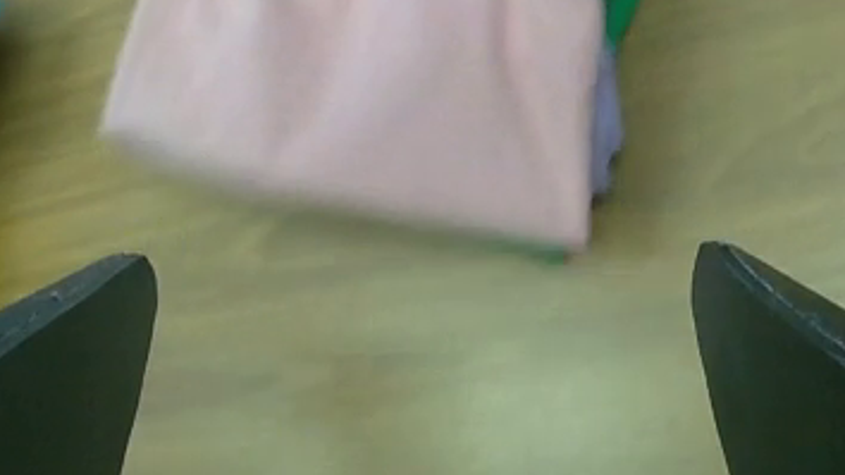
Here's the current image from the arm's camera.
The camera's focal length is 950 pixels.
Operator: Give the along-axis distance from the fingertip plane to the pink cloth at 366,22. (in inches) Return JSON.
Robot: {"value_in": 8.9}
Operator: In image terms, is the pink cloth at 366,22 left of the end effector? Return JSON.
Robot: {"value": true}
